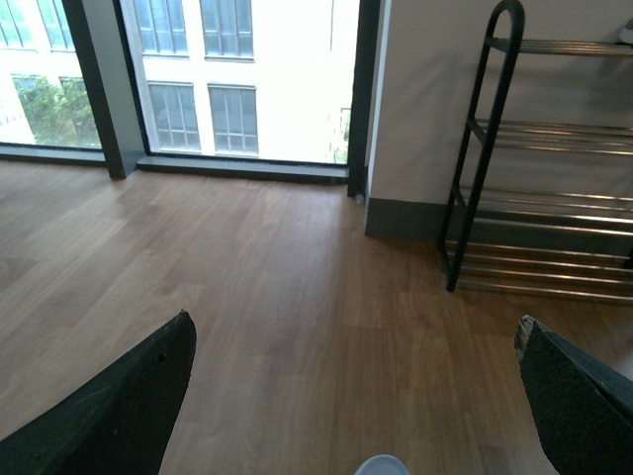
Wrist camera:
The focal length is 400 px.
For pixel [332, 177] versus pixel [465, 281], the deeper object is pixel [332, 177].
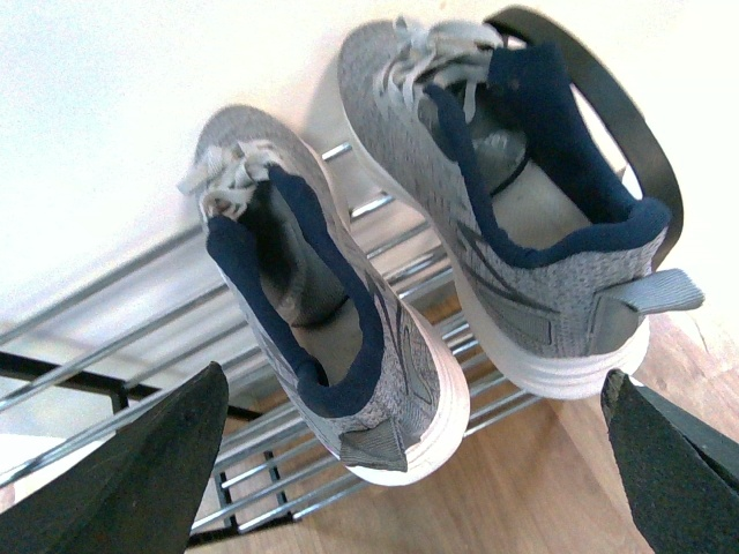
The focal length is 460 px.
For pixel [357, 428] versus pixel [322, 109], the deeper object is pixel [322, 109].
